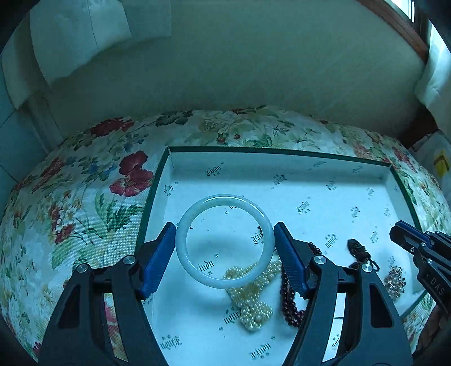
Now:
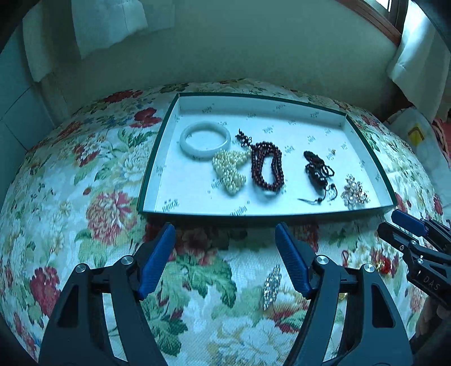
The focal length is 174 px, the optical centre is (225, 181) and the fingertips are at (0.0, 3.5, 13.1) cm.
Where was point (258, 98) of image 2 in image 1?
[288, 154]
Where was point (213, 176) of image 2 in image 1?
[227, 305]
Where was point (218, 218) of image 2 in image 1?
out of view
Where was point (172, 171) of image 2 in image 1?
[169, 294]
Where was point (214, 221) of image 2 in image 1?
out of view
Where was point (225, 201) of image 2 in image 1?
[243, 339]
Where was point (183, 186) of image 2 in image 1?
[186, 320]
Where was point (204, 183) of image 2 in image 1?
[214, 317]
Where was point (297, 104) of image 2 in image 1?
[338, 158]
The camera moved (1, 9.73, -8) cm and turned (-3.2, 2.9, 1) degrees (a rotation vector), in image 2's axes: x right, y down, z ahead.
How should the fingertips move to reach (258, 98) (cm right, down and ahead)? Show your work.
In image 1: (288, 154)
Lens distortion: too large to triangulate
Estimated depth ≈ 26.6 cm
Right of the camera ≈ 5.6 cm
Down from the camera ≈ -14.0 cm
Offset = (right, down, depth) − fingertips = (5.6, -14.0, 26.6) − (0.0, 3.5, 13.1) = (5.6, -17.5, 13.5) cm
Between the fingers? no
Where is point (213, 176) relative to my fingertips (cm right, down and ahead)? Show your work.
In image 1: (227, 305)
Lens distortion: too large to triangulate
Estimated depth ≈ 20.3 cm
Right of the camera = (x − centre x) × depth / focal length = (213 − 225) × 20.3 / 174 = -1.4 cm
Down from the camera = (y − centre y) × depth / focal length = (176 − 181) × 20.3 / 174 = -0.6 cm
Offset = (right, down, depth) − fingertips = (-1.4, -0.6, 20.3) − (0.0, 3.5, 13.1) = (-1.4, -4.1, 7.2) cm
Between the fingers? no
